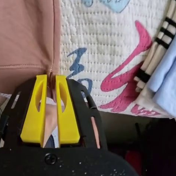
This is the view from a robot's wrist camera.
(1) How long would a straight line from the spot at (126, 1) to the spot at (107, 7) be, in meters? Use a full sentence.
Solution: The distance from the spot at (126, 1) to the spot at (107, 7) is 0.034 m.
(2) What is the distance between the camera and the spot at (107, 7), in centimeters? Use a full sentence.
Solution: The spot at (107, 7) has a depth from the camera of 13.0 cm.
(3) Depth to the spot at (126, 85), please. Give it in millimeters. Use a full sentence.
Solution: Relative to the camera, the spot at (126, 85) sits at a depth of 213 mm.
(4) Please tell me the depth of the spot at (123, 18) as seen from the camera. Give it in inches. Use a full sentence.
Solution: In camera coordinates, the spot at (123, 18) has a depth of 5.5 in.
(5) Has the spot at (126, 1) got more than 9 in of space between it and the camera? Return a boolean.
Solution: False
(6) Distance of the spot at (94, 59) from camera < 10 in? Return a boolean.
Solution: True
